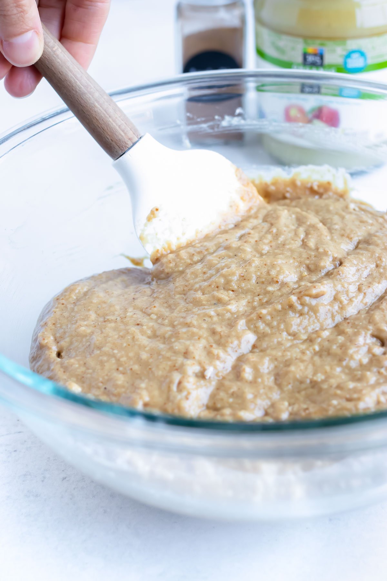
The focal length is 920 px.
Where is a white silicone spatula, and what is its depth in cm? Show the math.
Pixel: (150, 164)
Edge pixels: (40, 58), (218, 225)
Size in the image = √((218 - 40)² + (225 - 58)²) = 244 px
True size ≈ 11.4 cm
Distance from the camera = focal length · true size / size in the image = 920 · 11.4 / 244 = 43.0 cm
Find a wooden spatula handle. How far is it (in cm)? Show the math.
Pixel: (86, 98)
Edge pixels: (43, 27), (127, 148)
Size in the image = √((127 - 43)² + (148 - 27)²) = 147 px
True size ≈ 6.7 cm
Distance from the camera = focal length · true size / size in the image = 920 · 6.7 / 147 = 41.9 cm
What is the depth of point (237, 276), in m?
0.389
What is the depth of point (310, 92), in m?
0.479
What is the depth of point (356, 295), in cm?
37.8
